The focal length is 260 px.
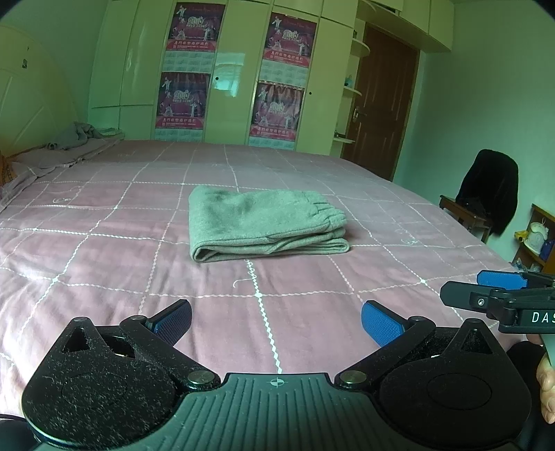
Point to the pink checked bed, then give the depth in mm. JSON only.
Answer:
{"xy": [104, 278], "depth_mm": 337}

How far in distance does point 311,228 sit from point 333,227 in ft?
0.156

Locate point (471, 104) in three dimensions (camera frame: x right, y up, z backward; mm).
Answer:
(1918, 1330, -1737)

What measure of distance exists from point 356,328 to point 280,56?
6.608ft

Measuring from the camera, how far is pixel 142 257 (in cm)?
40.2

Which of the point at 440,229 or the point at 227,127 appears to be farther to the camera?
the point at 227,127

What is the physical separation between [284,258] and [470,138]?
2.538m

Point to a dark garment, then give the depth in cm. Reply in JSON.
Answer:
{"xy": [489, 194], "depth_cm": 160.8}

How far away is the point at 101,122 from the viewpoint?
59.21 inches

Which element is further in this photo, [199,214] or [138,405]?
[199,214]

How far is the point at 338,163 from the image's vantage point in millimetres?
1440

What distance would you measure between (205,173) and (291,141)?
52.73 inches

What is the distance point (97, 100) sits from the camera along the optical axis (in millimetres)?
1397

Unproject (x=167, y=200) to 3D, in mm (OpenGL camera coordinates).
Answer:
(-275, 107, -627)

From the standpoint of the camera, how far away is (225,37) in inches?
57.11

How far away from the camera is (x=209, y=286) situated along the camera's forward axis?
34.8 centimetres

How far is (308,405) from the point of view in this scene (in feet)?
0.171

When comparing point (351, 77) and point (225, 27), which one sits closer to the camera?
point (225, 27)

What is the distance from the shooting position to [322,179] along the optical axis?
103.0cm
